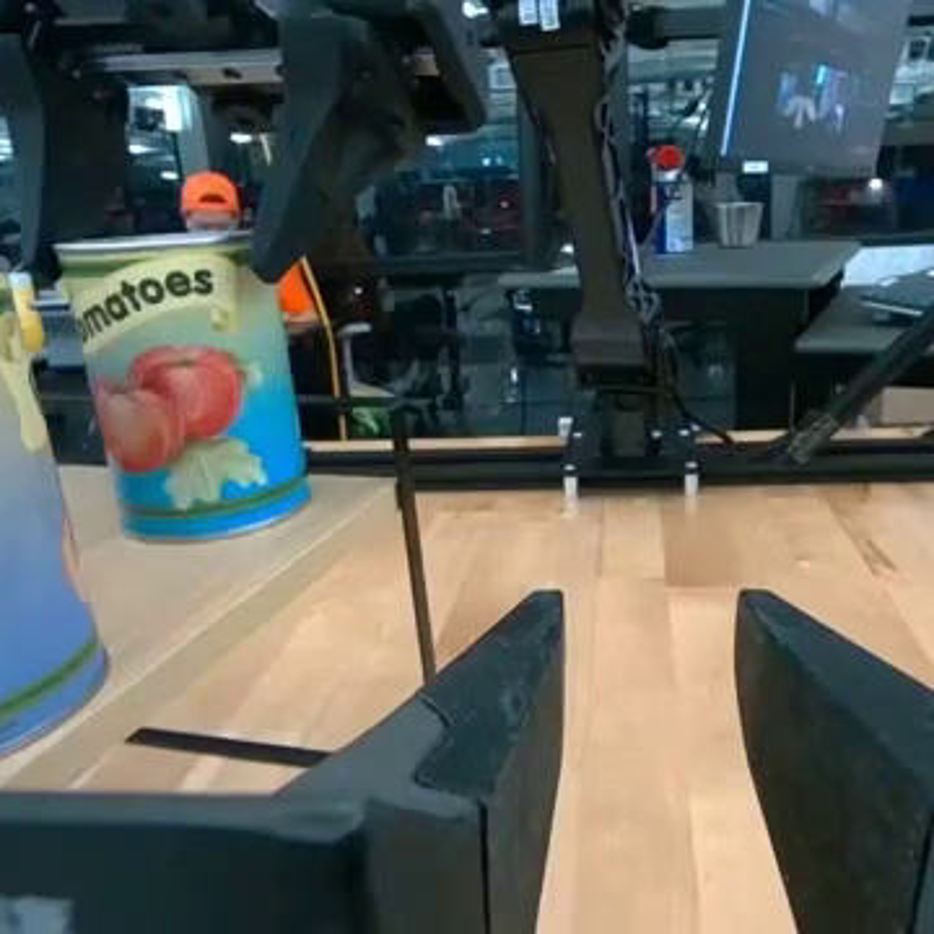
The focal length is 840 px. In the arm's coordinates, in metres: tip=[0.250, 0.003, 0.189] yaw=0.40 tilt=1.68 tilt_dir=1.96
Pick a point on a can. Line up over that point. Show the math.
Can: pixel (177, 312)
Spot straight below the gripper: below the image
Offset right in the image: about -0.130 m
Offset up in the image: about 0.163 m
Image right, in the arm's axes = (cos(yaw), sin(yaw)) = (cos(0.40), sin(0.40)) = (0.921, 0.389)
Image up, in the arm's axes = (-sin(yaw), cos(yaw)) = (-0.389, 0.921)
Move = offset right * image right + offset up * image up = -0.130 * (0.921, 0.389) + 0.163 * (-0.389, 0.921) = (-0.183, 0.100) m
Goal = tip + move = (0.250, 0.003) + (-0.183, 0.100) = (0.067, 0.103) m
Distance to move = sqrt((-0.183)^2 + 0.100^2) = 0.209 m
Lined up before moving (within 0.02 m)? 0.209 >= 0.02, so no
